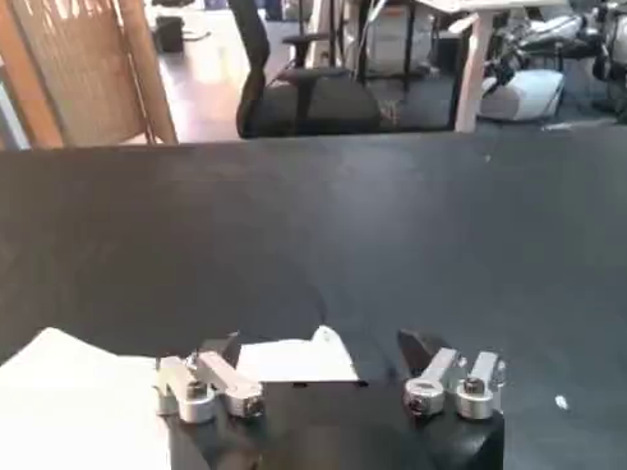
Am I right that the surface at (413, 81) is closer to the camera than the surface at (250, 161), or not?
no
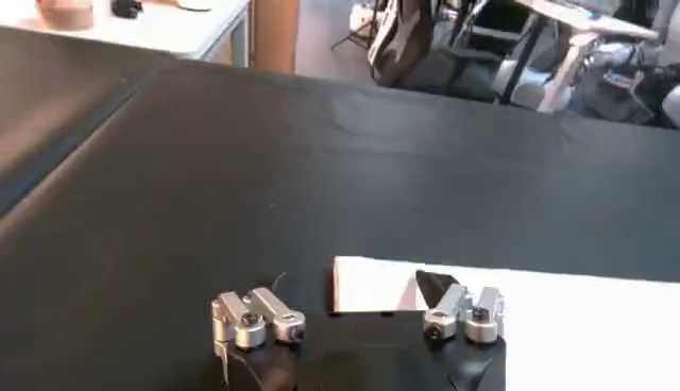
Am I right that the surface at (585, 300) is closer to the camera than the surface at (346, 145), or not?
yes
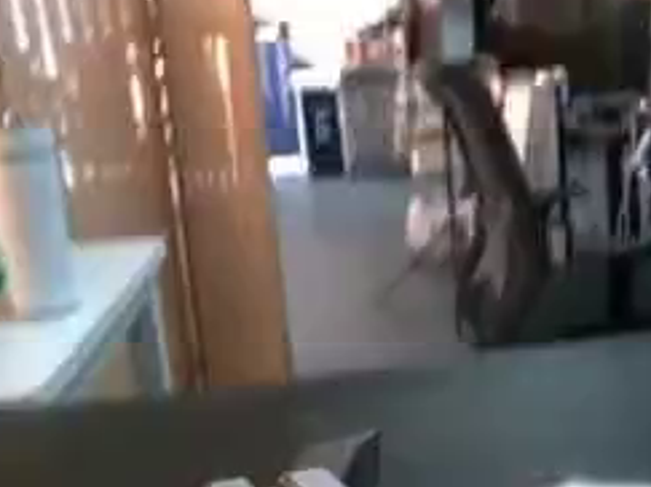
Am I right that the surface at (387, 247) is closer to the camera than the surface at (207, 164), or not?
no
